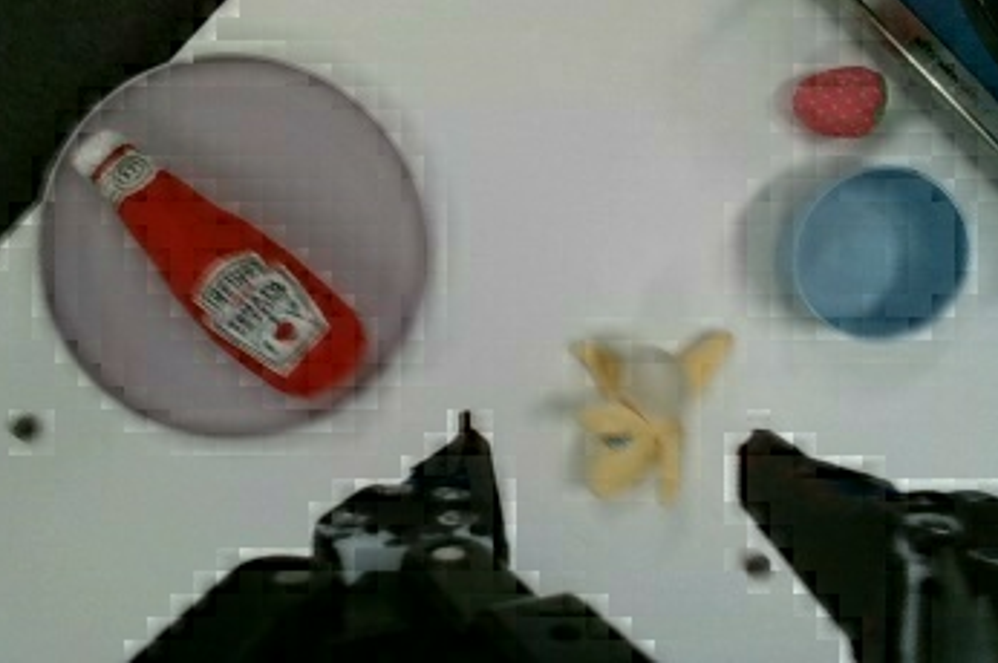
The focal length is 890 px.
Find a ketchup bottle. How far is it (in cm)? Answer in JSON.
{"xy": [220, 292], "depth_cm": 54.7}
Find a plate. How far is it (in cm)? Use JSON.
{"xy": [99, 332], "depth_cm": 56.3}
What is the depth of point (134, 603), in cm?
57.2
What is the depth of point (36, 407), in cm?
56.9
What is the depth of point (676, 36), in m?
0.589
